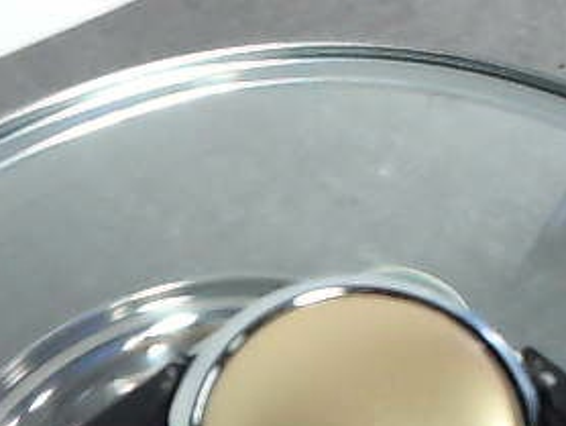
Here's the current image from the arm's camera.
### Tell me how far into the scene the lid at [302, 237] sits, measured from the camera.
It's roughly 20.5 cm from the lens.

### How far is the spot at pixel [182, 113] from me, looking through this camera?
It's roughly 19.6 cm from the lens.

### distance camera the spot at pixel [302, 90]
Its depth is about 20.1 cm.

